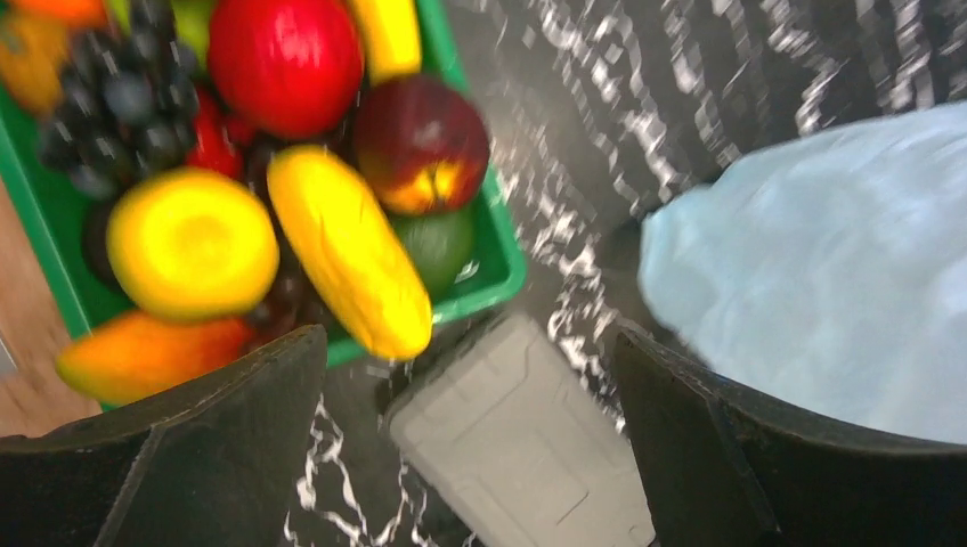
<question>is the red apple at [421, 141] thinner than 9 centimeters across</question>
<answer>yes</answer>
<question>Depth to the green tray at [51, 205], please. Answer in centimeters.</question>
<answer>25.4</answer>
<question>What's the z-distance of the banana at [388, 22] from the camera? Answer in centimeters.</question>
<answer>27.0</answer>
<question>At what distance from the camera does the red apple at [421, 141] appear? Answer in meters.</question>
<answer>0.238</answer>
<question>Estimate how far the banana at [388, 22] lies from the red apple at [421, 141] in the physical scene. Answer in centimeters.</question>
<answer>8.5</answer>
